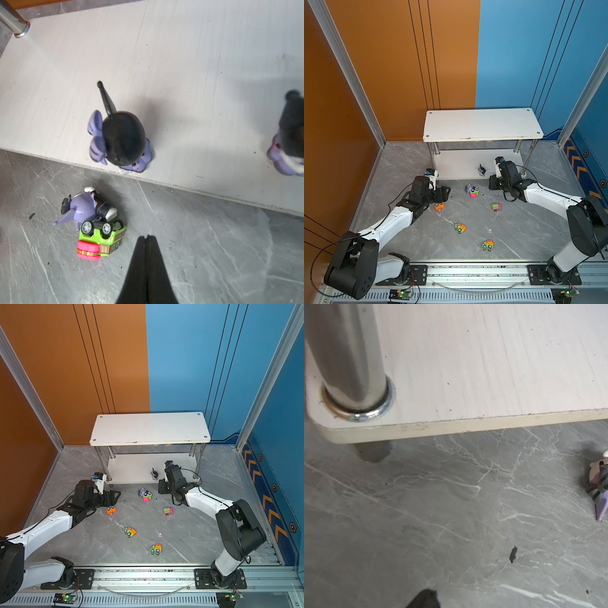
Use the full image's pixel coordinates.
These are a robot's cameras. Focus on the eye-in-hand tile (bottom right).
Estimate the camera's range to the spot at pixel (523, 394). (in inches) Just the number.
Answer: 6.7
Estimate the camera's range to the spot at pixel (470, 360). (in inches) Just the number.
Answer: 6.8
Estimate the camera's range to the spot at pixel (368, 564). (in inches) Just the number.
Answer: 7.5
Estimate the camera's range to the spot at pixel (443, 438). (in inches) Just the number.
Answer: 8.8
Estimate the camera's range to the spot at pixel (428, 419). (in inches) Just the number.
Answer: 6.1
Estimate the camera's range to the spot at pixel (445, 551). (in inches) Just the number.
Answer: 7.7
